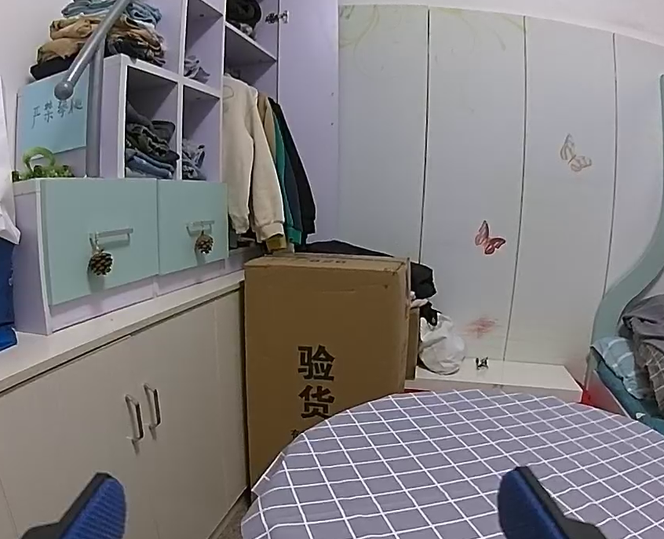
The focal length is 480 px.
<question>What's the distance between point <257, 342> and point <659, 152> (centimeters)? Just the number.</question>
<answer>176</answer>
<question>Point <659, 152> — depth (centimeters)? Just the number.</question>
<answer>165</answer>
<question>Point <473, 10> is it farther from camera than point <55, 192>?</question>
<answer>Yes</answer>
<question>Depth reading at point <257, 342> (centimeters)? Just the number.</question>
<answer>136</answer>
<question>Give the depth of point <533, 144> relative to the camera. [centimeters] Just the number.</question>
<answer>178</answer>
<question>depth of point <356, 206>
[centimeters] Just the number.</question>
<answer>196</answer>
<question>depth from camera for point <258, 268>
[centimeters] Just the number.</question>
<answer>133</answer>
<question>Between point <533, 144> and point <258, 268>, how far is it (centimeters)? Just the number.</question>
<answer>121</answer>
